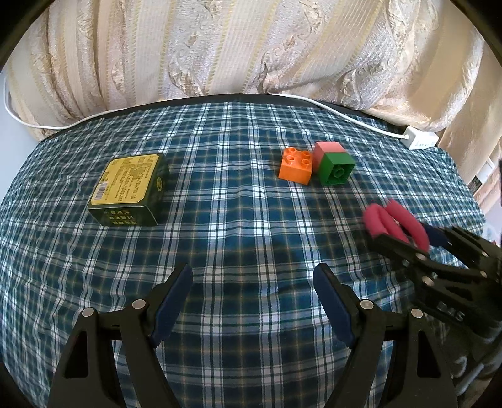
Operator: Which side edge of the image is the yellow label at column 126, row 177 not nearer to than the orange brick at column 297, row 162, left or right?
Robot: Right.
Operator: If a tool sweeps the pink brick at column 321, row 147 leftward in the camera image, does the pink brick at column 321, row 147 get closer to the yellow label at column 126, row 177?
Robot: Yes.
